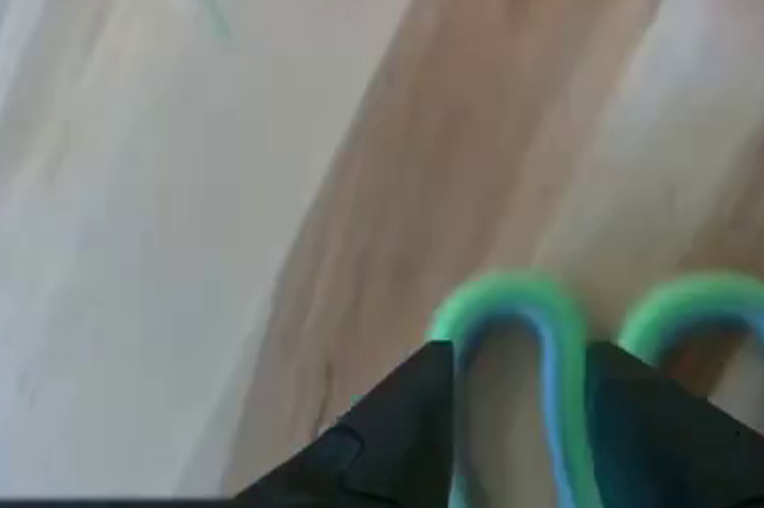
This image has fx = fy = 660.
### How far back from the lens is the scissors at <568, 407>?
about 4.7 inches

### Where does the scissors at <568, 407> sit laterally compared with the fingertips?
right: 0.3 inches

